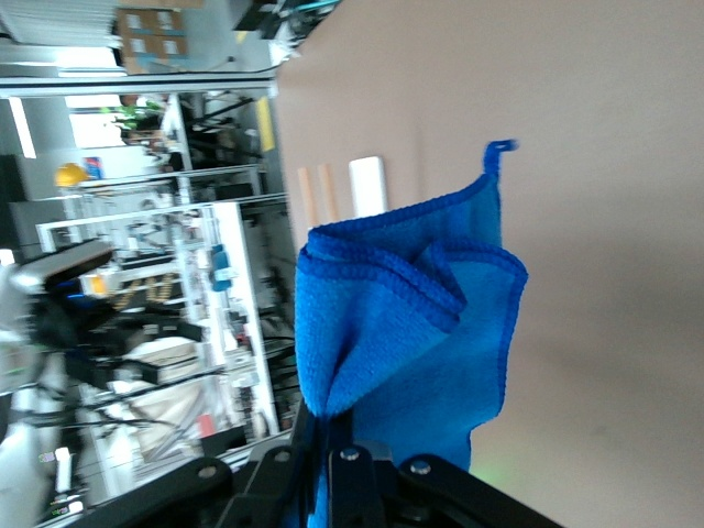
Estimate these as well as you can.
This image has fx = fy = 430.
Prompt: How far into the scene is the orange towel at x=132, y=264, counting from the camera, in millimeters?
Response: not in this picture

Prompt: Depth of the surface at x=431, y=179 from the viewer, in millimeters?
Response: about 710 mm

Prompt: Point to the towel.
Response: x=408, y=331

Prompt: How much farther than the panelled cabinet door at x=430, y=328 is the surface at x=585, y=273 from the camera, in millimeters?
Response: panelled cabinet door not visible

